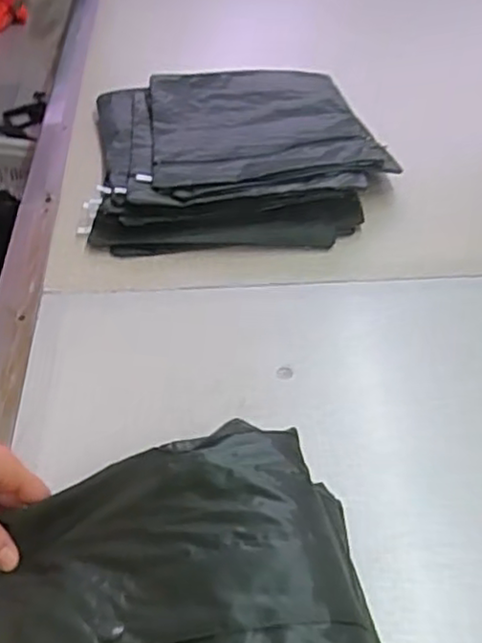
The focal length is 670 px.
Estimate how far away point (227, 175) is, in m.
0.835
